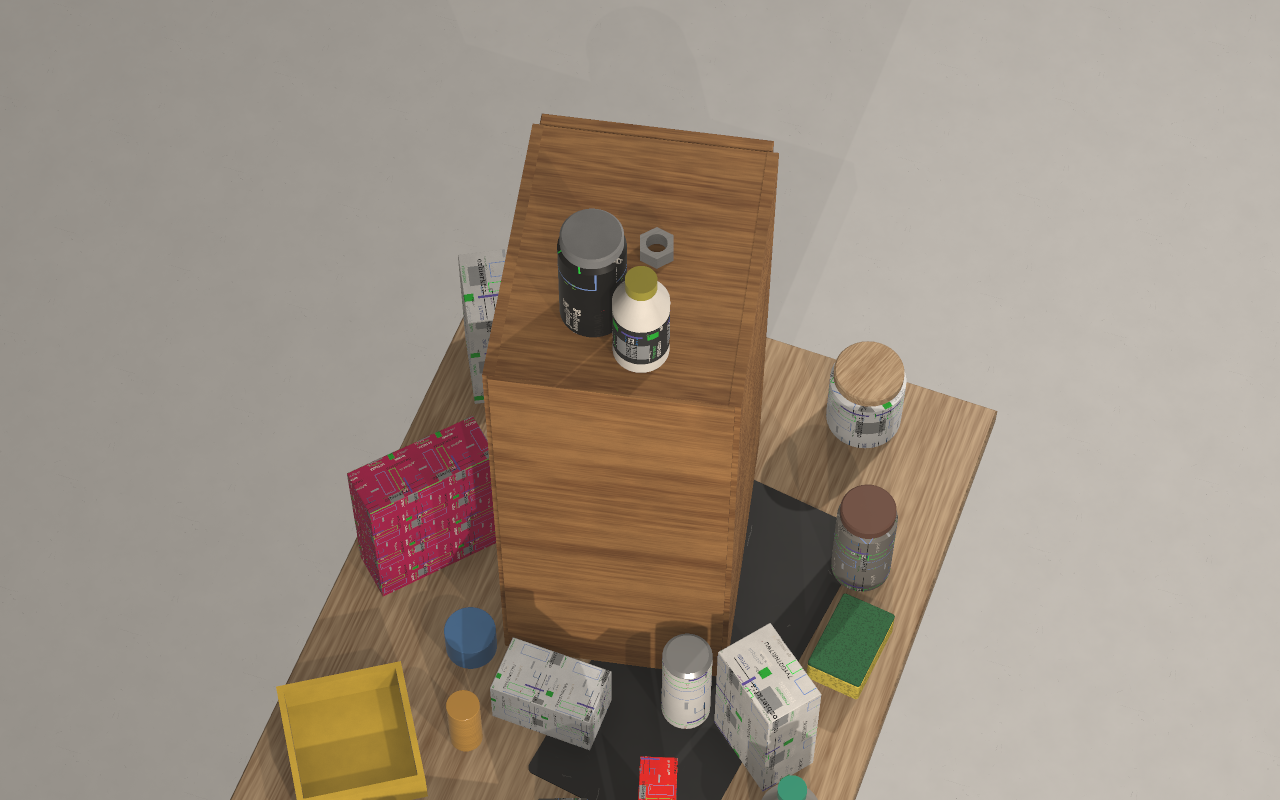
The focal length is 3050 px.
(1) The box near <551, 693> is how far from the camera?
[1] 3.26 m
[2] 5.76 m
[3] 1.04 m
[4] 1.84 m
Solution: 1
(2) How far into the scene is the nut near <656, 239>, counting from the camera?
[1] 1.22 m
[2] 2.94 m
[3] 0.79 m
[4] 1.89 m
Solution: 2
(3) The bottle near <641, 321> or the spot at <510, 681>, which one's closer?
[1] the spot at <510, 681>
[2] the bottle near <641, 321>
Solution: 2
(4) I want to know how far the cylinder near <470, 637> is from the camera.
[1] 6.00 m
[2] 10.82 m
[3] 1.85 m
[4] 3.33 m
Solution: 4
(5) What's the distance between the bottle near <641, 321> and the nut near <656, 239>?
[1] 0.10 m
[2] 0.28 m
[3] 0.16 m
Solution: 3
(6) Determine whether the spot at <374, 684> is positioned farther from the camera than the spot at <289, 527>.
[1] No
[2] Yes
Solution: 1
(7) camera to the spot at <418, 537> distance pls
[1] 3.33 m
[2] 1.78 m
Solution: 1
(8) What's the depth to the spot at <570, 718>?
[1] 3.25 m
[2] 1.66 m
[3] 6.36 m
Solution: 1
